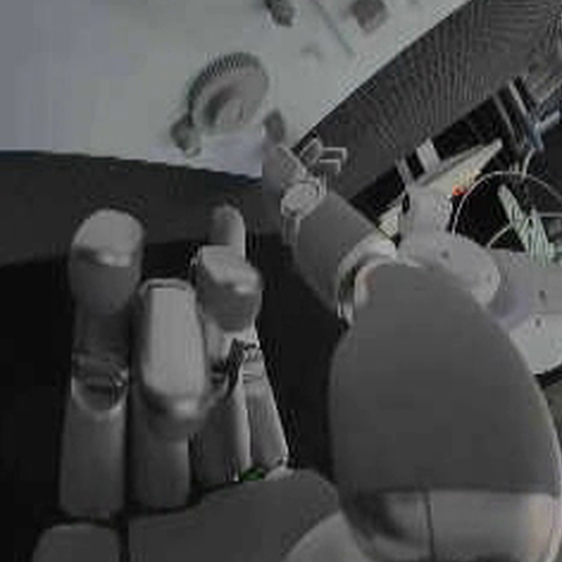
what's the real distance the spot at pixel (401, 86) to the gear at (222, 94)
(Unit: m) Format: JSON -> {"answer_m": 0.259}
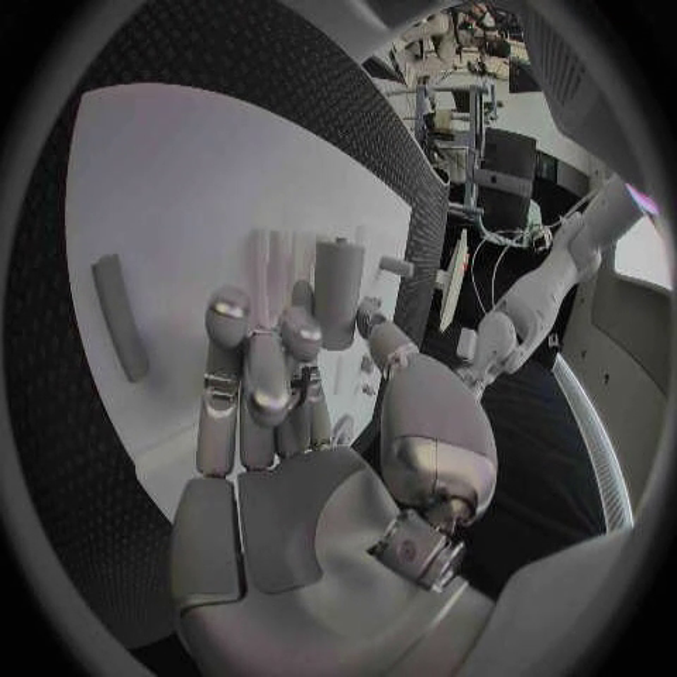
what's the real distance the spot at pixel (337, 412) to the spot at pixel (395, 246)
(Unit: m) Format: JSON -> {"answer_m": 0.223}
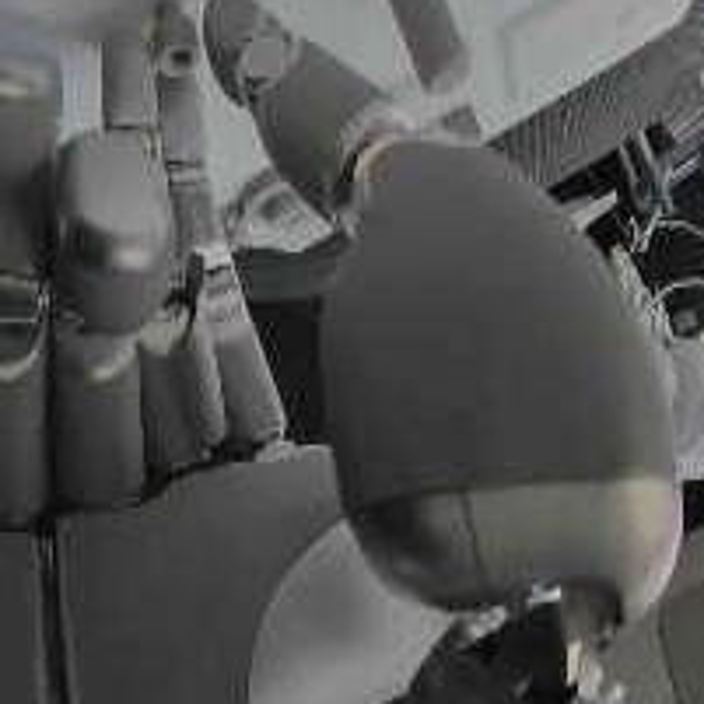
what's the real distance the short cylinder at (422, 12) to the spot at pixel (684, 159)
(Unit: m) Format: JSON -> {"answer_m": 1.311}
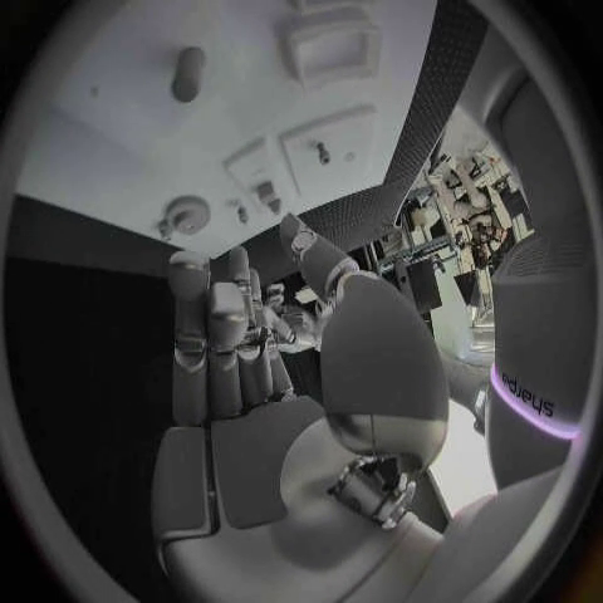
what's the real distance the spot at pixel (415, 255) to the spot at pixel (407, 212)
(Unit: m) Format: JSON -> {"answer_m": 0.276}
